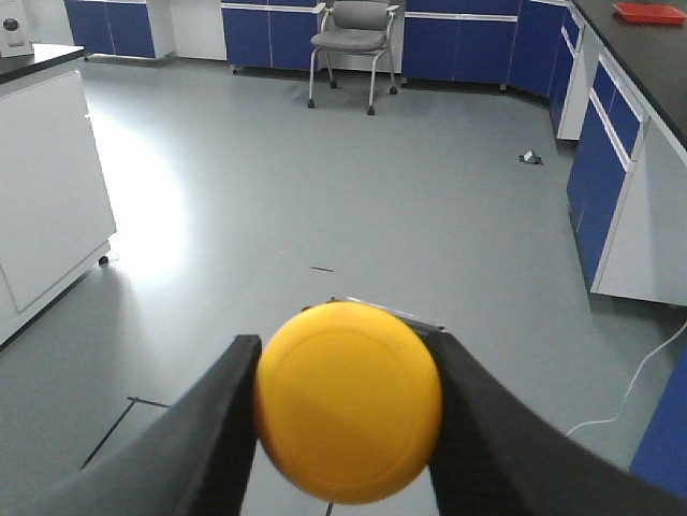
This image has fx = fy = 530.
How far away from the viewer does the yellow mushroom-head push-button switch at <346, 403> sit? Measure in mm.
98 millimeters
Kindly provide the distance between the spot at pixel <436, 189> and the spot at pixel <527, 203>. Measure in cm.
43.5 centimeters
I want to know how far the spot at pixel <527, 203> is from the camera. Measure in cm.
252.4 centimeters
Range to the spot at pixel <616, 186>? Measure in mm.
1681 millimeters
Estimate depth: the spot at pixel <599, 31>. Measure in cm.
219.0 centimeters
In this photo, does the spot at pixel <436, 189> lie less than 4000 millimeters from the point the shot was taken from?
Yes
